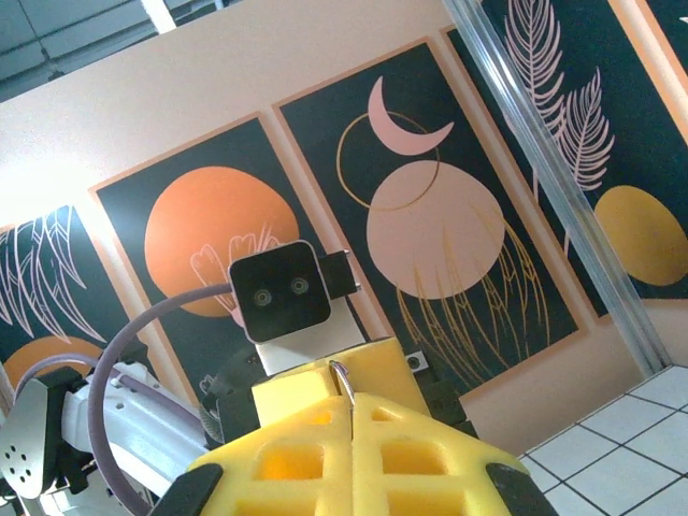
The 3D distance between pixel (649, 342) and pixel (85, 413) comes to 0.867 m.
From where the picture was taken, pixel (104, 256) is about 0.717 m away.
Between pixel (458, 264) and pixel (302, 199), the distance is 0.305 m.
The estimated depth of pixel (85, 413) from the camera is 0.316 m.
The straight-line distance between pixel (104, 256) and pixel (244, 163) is 0.285 m.
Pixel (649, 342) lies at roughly 0.757 m from the camera.
